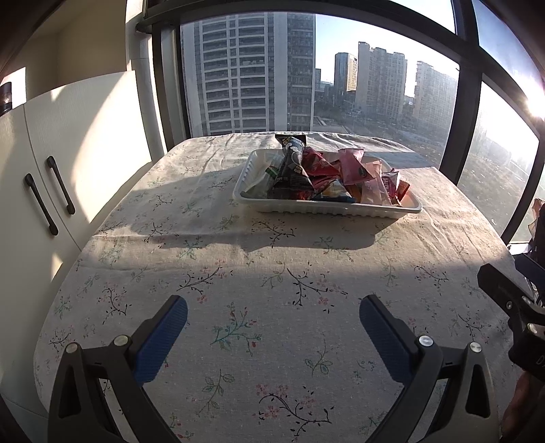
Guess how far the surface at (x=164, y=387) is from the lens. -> About 0.118 m
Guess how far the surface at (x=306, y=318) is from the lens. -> About 0.172 m
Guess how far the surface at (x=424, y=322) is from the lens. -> About 0.155 m
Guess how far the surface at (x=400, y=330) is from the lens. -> About 0.069 m
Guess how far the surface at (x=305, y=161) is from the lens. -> About 0.312 m
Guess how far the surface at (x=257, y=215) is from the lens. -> About 0.280 m
